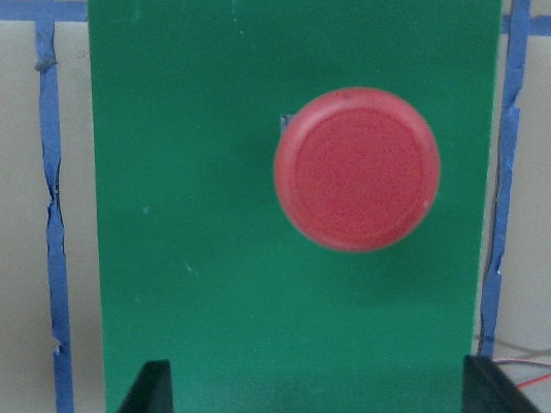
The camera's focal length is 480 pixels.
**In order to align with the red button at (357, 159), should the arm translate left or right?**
Easy: right.

